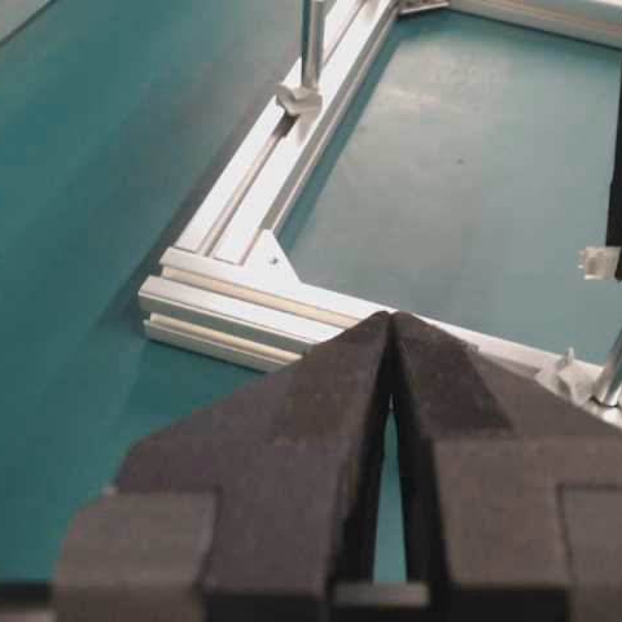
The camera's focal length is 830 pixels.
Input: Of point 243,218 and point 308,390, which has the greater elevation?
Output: point 308,390
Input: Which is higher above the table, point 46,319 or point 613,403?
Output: point 613,403
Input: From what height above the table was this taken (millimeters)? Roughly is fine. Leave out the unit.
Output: 289
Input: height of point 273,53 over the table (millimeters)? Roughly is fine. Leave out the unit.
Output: 0
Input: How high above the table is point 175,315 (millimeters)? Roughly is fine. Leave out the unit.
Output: 16
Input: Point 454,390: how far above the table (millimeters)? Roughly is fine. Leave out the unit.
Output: 222
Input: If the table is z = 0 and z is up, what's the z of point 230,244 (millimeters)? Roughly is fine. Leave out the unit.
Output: 22
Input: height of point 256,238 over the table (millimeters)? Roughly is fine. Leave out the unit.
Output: 18
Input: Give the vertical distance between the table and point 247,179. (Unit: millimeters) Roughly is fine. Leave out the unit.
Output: 21
